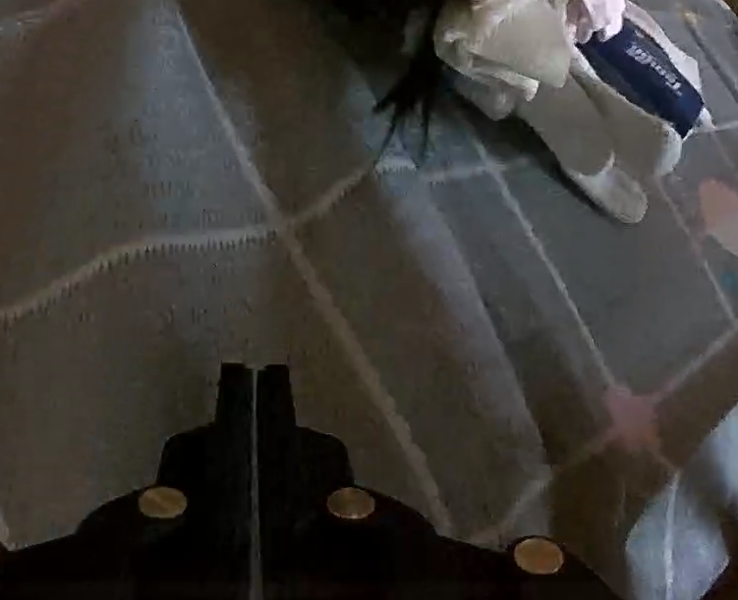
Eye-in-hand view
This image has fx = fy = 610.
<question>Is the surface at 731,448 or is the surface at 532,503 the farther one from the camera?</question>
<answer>The surface at 731,448</answer>
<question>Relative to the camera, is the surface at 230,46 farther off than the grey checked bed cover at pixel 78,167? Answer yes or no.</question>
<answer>Yes</answer>
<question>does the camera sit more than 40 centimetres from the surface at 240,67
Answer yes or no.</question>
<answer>No</answer>
